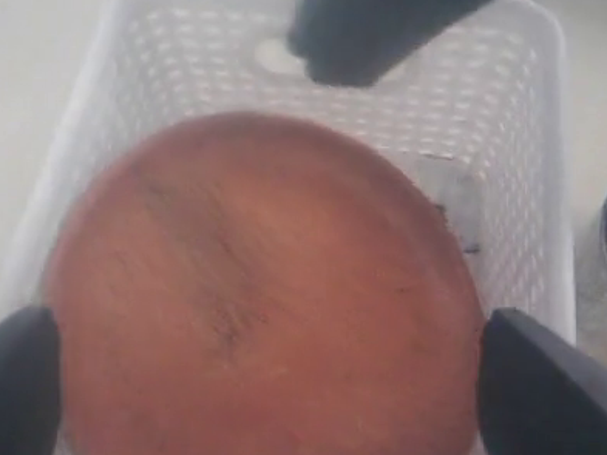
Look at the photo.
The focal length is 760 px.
How distant is the surface at [562, 420] from the surface at [542, 28]?
Options: 4.8 inches | 2.6 inches | 8.9 inches
8.9 inches
Which one's further back, the surface at [144, 40] or the surface at [42, 340]?
Options: the surface at [42, 340] | the surface at [144, 40]
the surface at [144, 40]
closest to cam between the surface at [42, 117] and the surface at [542, 28]?
Options: the surface at [542, 28] | the surface at [42, 117]
the surface at [542, 28]
Which has the larger depth value, the surface at [51, 185] or the surface at [518, 429]?
Options: the surface at [51, 185] | the surface at [518, 429]
the surface at [51, 185]
The surface at [562, 420] is less than 2 inches from camera, true?
Options: Yes | No
No
